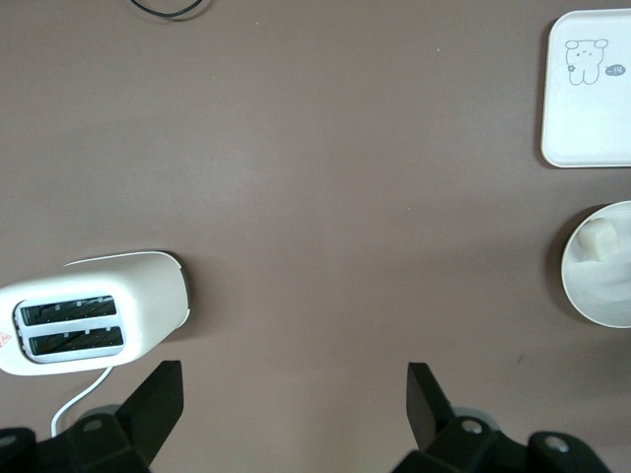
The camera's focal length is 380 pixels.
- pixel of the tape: Not in the image.
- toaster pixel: (94, 320)
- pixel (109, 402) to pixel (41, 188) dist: 15.2 inches.
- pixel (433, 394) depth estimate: 4.9 inches.
